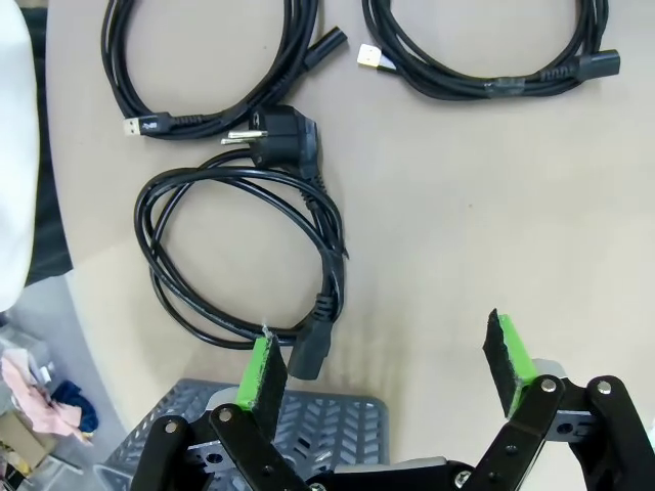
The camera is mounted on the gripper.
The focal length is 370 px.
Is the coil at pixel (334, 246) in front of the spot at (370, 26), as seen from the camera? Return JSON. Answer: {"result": false}
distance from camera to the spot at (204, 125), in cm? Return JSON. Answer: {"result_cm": 22.3}
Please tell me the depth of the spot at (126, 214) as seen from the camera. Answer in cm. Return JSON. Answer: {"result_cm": 26.9}
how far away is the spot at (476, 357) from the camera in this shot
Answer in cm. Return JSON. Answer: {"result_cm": 26.3}
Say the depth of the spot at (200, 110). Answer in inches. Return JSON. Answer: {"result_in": 9.1}
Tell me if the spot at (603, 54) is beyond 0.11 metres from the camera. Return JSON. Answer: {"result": true}
